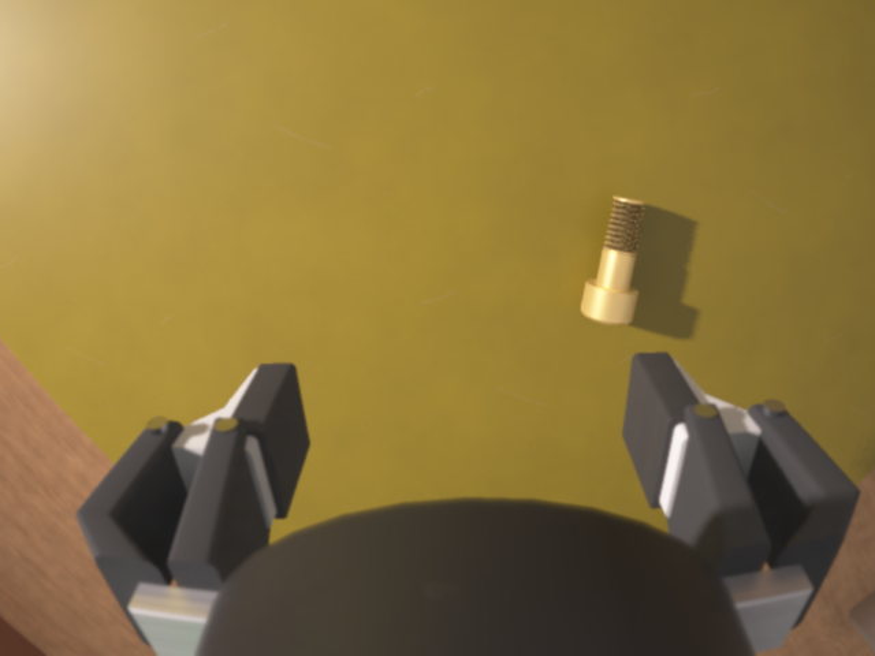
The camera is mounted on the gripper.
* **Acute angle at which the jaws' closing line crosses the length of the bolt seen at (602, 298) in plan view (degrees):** 80
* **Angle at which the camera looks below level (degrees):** 71
